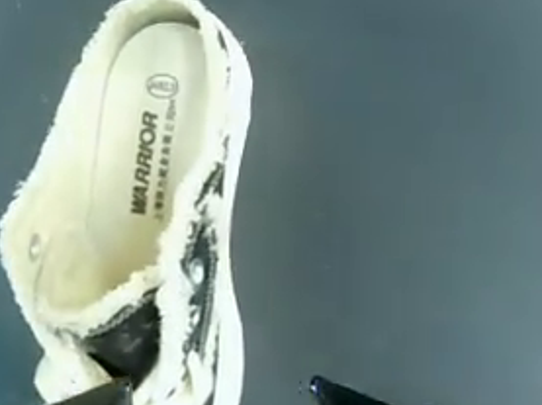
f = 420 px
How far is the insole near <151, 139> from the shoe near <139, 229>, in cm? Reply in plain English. The shoe near <139, 229> lies at a distance from the insole near <151, 139> of about 4.5 cm.
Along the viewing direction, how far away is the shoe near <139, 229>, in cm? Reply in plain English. Relative to the camera, the shoe near <139, 229> sits at a depth of 19.7 cm.
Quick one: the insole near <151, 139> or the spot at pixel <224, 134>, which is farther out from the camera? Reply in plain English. Between the spot at pixel <224, 134> and the insole near <151, 139>, the object deeper in the scene is the insole near <151, 139>.
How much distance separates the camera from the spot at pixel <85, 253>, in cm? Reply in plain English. In camera coordinates, the spot at pixel <85, 253> has a depth of 17.5 cm.
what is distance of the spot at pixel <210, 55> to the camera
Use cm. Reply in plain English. The distance between the lens and the spot at pixel <210, 55> is 16.1 cm.
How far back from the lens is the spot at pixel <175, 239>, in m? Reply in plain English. Measured from the camera, the spot at pixel <175, 239> is 0.118 m away.
